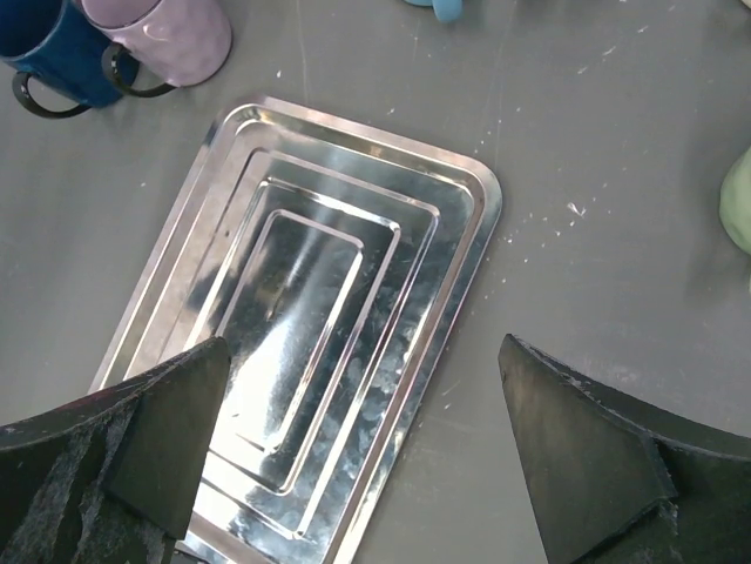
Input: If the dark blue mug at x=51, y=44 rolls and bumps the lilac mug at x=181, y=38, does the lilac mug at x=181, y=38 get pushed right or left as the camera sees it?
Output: right
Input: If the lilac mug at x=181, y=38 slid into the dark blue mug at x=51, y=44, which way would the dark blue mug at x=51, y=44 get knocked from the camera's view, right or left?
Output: left
